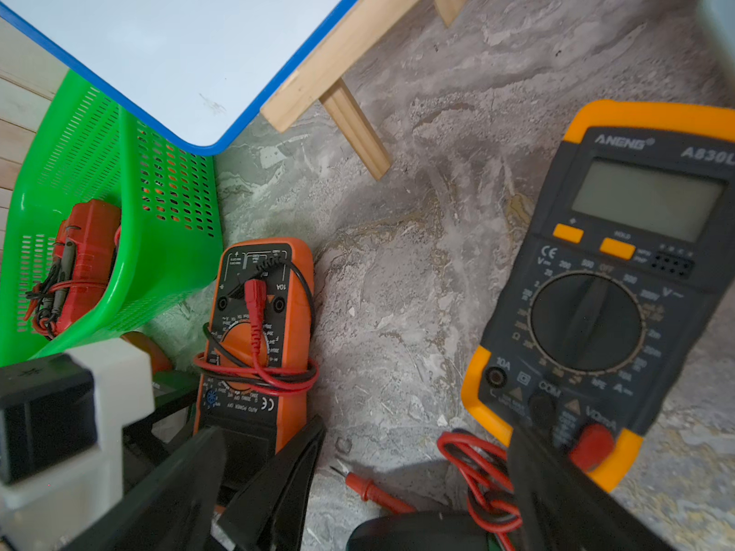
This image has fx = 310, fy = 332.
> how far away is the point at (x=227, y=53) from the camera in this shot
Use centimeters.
15.2 centimeters.
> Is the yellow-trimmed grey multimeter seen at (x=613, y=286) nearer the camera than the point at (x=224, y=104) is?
Yes.
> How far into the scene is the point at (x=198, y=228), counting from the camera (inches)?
11.1 inches.
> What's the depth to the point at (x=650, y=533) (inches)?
2.4 inches.
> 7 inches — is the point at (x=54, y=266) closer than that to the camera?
No.
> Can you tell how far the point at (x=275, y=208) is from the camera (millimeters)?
280 millimeters.
